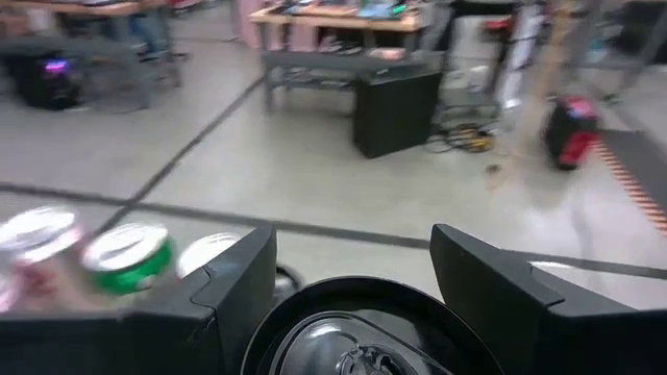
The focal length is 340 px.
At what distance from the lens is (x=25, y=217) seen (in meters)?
0.34

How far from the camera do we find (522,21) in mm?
2688

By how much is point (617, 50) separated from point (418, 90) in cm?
250.8

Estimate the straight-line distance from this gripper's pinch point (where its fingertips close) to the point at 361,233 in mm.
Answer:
1813

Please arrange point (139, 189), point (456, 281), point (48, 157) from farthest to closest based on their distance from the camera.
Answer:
point (48, 157), point (139, 189), point (456, 281)

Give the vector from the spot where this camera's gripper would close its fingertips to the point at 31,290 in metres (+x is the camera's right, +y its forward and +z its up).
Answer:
(-0.278, 0.190, -0.076)

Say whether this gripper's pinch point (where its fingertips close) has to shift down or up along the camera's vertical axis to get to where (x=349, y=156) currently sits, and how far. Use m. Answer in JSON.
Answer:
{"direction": "up", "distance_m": 0.223}

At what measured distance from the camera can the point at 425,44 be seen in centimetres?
290.4

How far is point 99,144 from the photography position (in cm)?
268.5

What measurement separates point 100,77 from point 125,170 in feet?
3.86

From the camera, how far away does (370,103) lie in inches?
85.50

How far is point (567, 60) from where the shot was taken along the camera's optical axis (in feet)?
11.32

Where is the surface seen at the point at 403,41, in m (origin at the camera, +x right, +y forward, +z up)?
(0.532, 2.492, 1.053)

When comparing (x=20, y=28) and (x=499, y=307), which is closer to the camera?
(x=499, y=307)

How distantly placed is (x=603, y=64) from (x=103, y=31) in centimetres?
460.3

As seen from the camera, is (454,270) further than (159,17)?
No

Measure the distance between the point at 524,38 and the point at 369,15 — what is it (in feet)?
4.27

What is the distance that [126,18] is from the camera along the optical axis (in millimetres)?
2837

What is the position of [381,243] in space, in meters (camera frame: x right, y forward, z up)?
(0.270, 1.829, -0.320)

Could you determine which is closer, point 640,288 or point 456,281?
point 456,281

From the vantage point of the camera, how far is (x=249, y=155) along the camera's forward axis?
257.5cm

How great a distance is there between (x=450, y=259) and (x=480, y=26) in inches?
221.40

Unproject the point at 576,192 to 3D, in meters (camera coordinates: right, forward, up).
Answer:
(1.564, 2.142, -0.053)

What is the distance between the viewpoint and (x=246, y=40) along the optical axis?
4.67m

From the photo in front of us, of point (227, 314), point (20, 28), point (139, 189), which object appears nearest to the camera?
point (227, 314)

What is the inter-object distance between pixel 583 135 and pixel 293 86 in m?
2.20

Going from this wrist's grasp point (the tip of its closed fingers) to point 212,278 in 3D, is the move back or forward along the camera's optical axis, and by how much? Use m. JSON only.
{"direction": "back", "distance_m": 0.040}
